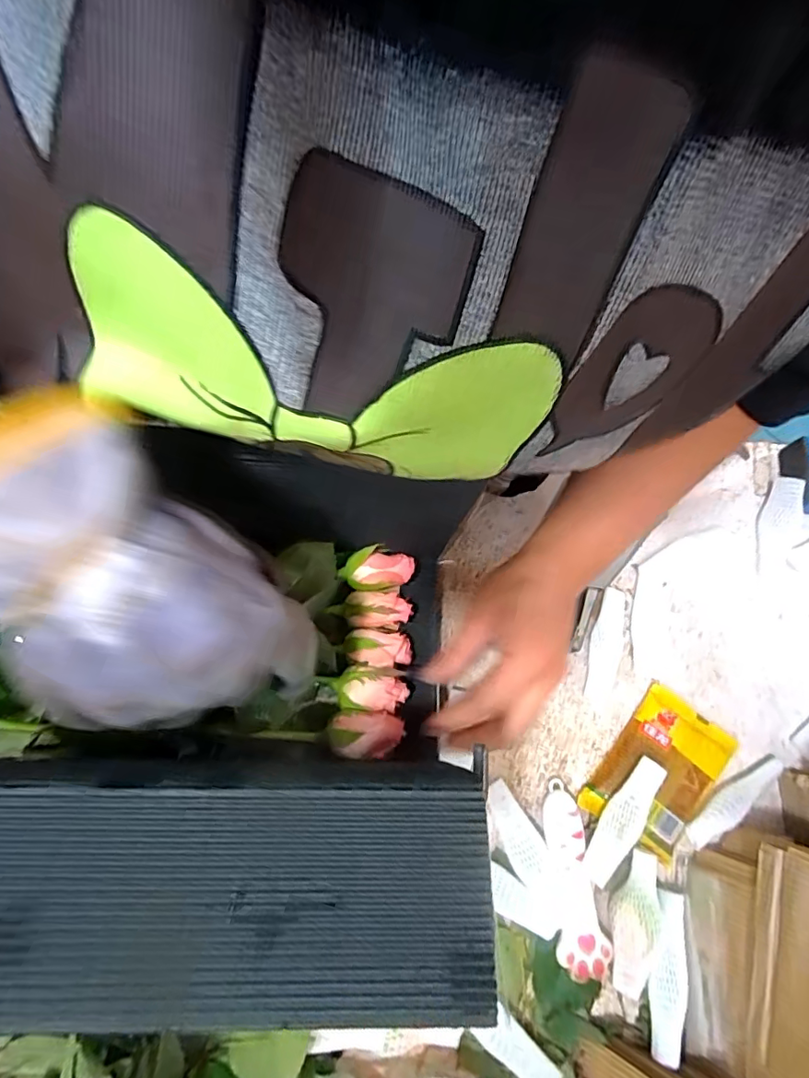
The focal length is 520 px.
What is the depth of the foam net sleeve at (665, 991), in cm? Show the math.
Opposite edges: (669, 890), (667, 1068)
Real size ≈ 11.6 cm
Apparent size = √((669 - 667)² + (1068 - 890)²) = 178 px
Distance from the camera = focal length × real size / apparent size = 520 × 11.6 / 178 = 33.9 cm
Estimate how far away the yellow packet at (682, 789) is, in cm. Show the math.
Opposite edges: (670, 690), (586, 823)
Real size ≈ 11.7 cm
Apparent size = √((670 - 586)² + (823 - 690)²) = 157 px
Distance from the camera = focal length × real size / apparent size = 520 × 11.7 / 157 = 38.8 cm
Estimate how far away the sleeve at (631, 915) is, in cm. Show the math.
Opposite edges: (635, 848), (634, 1001)
Real size ≈ 10.3 cm
Apparent size = √((635 - 634)² + (1001 - 848)²) = 153 px
Distance from the camera = focal length × real size / apparent size = 520 × 10.3 / 153 = 35.0 cm
